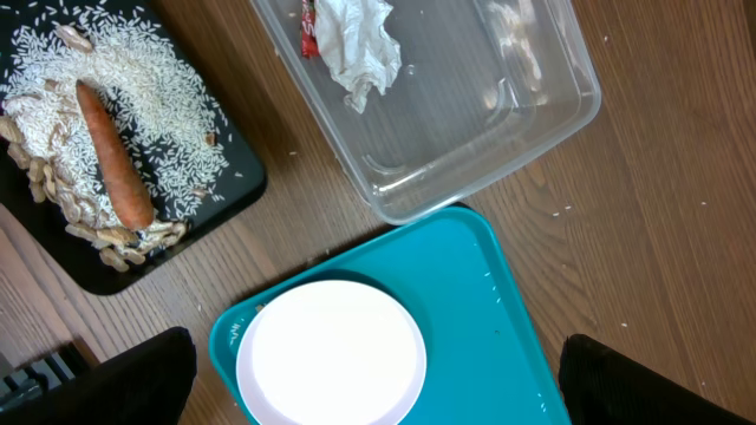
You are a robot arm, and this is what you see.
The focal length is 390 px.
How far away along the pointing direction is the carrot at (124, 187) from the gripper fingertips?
~21.8 cm
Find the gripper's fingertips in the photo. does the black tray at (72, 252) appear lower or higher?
higher
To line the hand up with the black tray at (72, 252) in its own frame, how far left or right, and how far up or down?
left by 26.8 cm and down by 10.4 cm
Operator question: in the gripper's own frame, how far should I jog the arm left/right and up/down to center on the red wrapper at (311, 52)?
left by 5.8 cm and up by 5.3 cm
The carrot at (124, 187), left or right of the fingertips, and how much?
left by 20.9 cm
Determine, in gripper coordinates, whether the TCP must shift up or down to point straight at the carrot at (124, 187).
down
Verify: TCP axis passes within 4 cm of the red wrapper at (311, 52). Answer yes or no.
no
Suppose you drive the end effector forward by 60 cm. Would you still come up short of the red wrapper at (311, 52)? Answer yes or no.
no
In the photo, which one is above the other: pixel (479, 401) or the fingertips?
the fingertips
